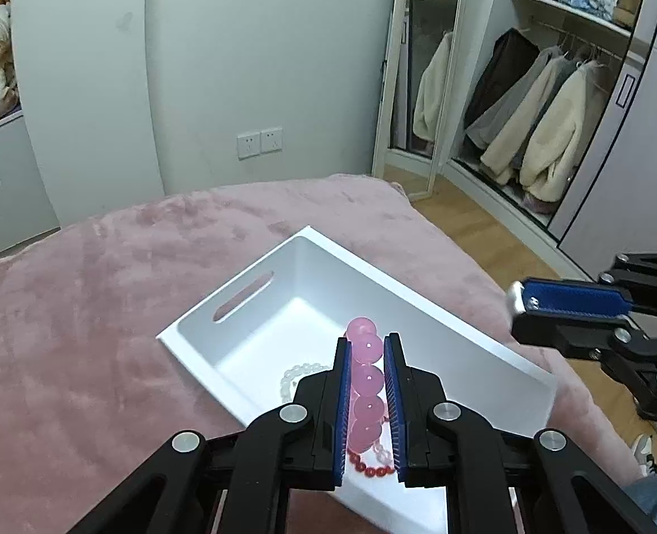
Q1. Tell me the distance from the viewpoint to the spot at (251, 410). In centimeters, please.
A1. 21.7 centimeters

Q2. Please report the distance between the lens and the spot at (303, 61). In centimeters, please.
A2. 103.9 centimeters

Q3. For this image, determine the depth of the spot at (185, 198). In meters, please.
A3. 0.503 meters

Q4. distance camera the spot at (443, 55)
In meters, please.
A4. 1.538 meters

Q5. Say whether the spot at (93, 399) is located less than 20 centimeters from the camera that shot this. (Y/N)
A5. N

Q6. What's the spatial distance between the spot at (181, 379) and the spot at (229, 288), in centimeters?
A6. 11.5 centimeters

